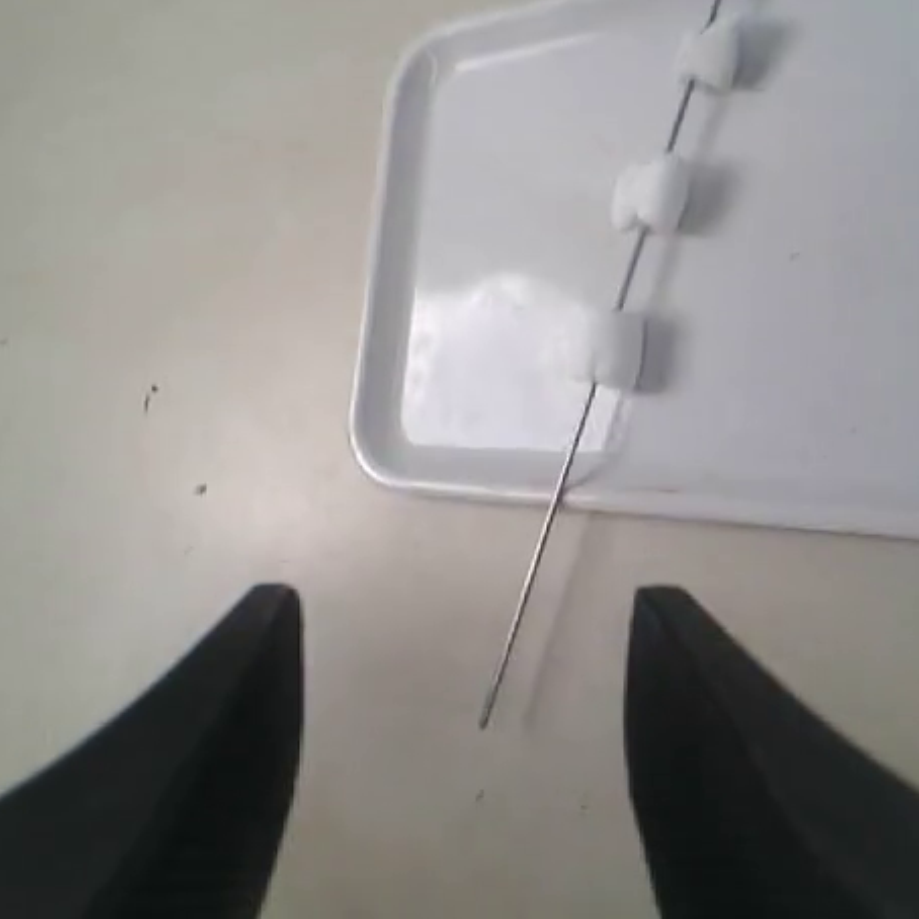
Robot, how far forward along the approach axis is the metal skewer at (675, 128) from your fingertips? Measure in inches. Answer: 10.0
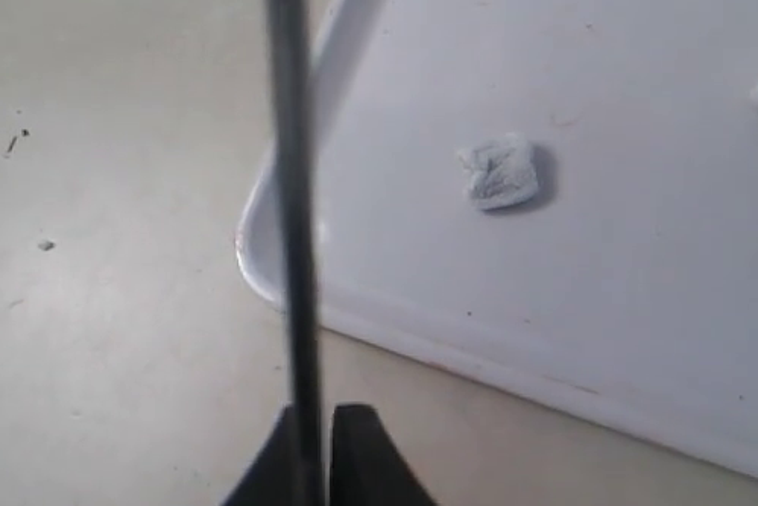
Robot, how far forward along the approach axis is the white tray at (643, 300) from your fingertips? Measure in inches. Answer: 4.4
